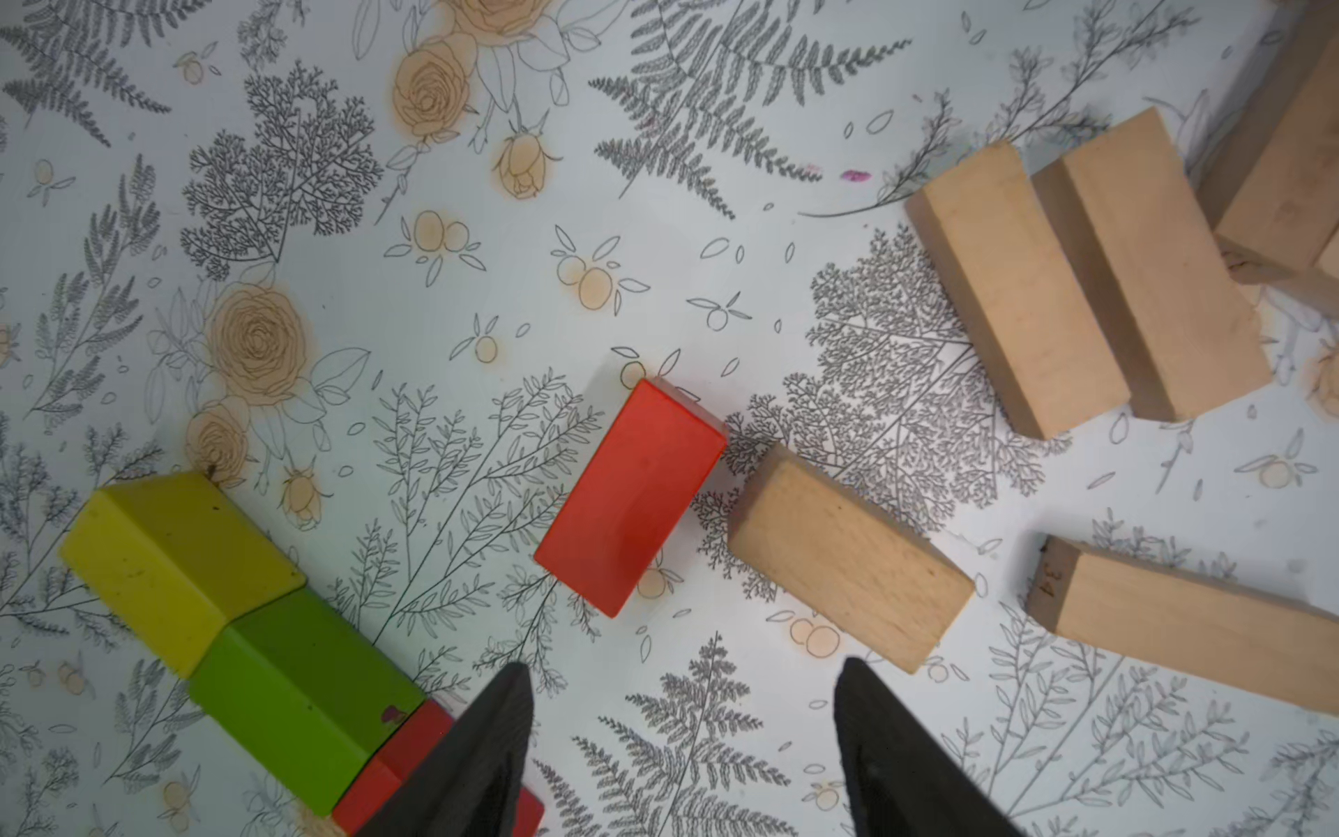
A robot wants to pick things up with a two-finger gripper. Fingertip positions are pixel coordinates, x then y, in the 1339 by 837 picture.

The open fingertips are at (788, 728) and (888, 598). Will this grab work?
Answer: No

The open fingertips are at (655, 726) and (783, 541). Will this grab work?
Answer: No

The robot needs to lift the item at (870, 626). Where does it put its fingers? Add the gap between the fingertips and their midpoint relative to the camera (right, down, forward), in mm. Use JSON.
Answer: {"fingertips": [[785, 609], [879, 463]], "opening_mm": 52, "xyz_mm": [48, 36, 146]}

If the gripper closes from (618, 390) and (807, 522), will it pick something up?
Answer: No

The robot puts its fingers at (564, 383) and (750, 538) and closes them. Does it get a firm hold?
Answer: No

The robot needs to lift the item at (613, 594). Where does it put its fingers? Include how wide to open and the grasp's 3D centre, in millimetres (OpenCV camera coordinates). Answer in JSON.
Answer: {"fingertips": [[615, 345], [657, 619]], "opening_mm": 85, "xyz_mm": [-13, 21, 152]}

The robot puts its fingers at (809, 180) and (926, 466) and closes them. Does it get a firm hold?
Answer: No

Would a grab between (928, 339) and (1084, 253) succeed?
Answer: No

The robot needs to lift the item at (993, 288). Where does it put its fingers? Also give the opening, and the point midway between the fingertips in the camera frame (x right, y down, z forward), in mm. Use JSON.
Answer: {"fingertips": [[935, 152], [1068, 442]], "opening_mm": 89, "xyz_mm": [96, -32, 138]}

